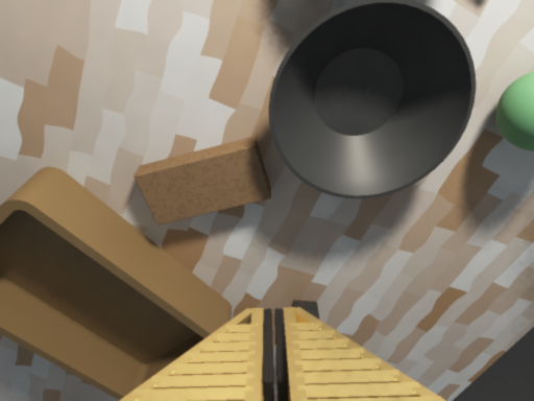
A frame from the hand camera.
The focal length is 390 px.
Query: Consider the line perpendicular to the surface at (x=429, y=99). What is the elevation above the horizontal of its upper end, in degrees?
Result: 41°
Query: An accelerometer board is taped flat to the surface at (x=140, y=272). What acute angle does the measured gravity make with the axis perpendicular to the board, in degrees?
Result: 90°
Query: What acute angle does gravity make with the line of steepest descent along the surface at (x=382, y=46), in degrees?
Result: 44°
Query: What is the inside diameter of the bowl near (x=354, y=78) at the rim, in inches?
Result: 5 inches
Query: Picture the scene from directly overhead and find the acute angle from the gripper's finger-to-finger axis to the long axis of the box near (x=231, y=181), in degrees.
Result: 13°
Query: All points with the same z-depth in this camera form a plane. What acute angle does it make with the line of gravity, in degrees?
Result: 59°
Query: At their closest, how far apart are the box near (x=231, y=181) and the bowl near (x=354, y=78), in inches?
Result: 1 inch
